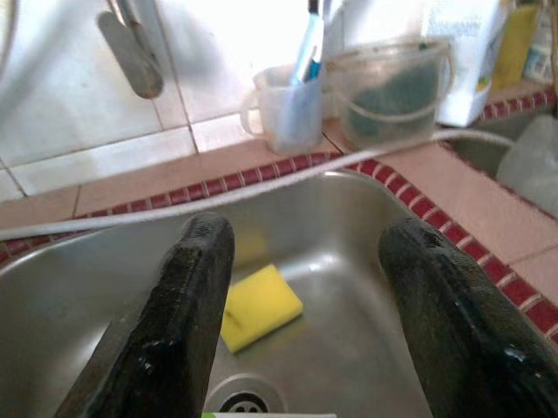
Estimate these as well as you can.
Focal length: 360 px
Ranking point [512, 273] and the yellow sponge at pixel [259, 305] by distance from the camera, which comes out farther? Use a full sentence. Between point [512, 273] and the yellow sponge at pixel [259, 305], the more distant from the lens is the yellow sponge at pixel [259, 305].
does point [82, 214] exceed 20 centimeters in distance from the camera yes
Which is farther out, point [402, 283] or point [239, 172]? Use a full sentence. Out of point [402, 283] and point [239, 172], the one further from the camera is point [239, 172].
